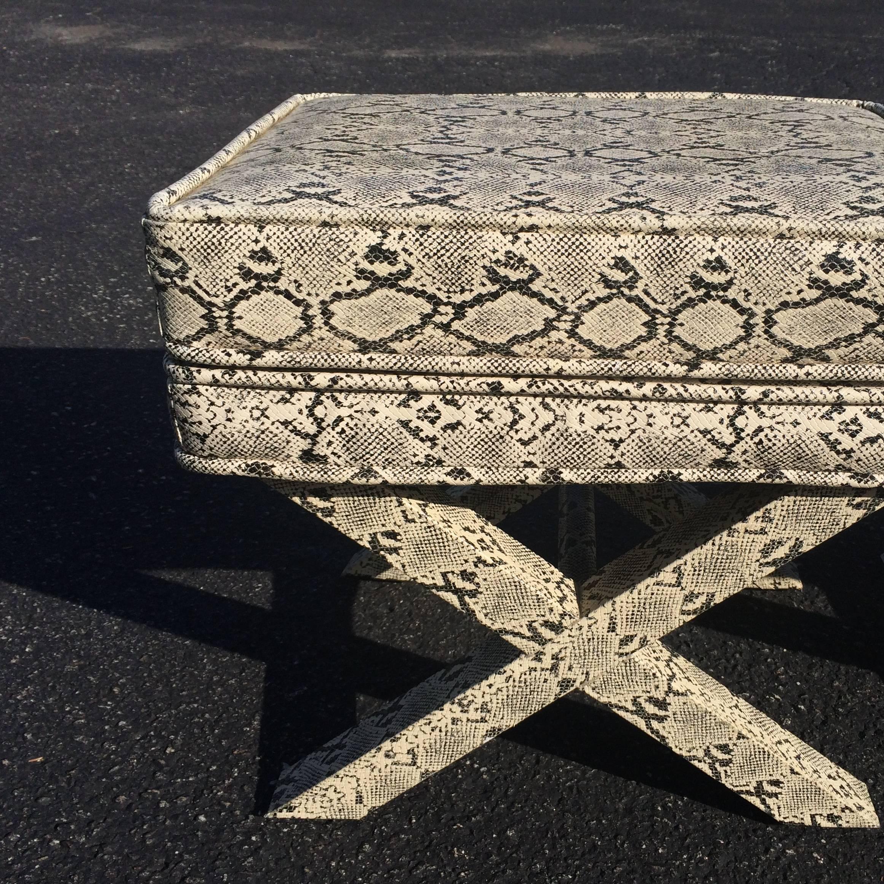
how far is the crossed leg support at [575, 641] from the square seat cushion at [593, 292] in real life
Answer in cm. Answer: The segment joining the square seat cushion at [593, 292] and the crossed leg support at [575, 641] has a length of 26 centimeters.
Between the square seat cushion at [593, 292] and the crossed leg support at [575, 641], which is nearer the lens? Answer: For the crossed leg support at [575, 641] versus the square seat cushion at [593, 292], closer to the camera is the square seat cushion.
